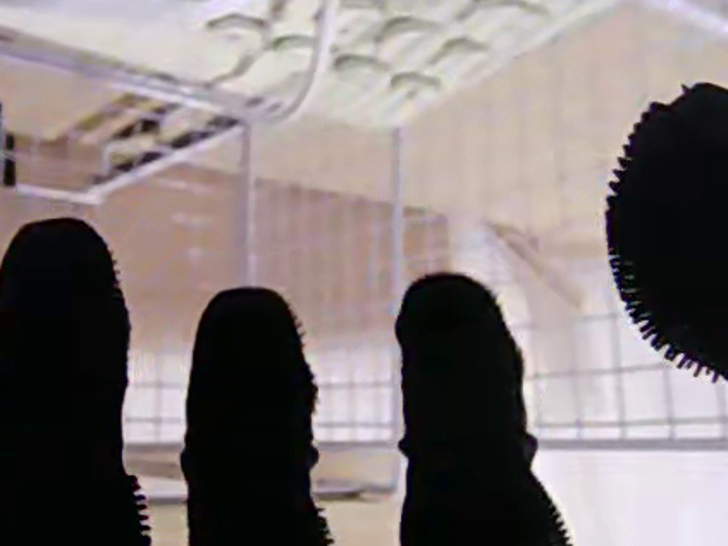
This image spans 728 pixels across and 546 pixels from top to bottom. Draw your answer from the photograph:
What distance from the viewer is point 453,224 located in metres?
0.731

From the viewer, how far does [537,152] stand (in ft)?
1.859

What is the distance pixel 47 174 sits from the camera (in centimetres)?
51.9

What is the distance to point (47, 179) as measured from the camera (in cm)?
51.9

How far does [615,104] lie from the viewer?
1.562ft

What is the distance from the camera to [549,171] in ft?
1.969
